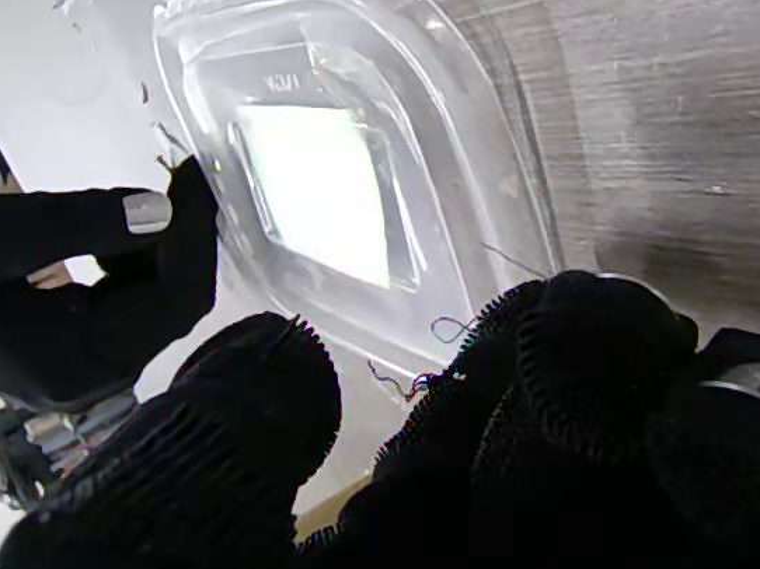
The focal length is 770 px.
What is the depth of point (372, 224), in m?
0.222
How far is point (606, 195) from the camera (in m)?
0.143
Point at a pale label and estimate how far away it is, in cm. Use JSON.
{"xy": [355, 167], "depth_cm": 21.3}
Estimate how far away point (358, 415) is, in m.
0.312
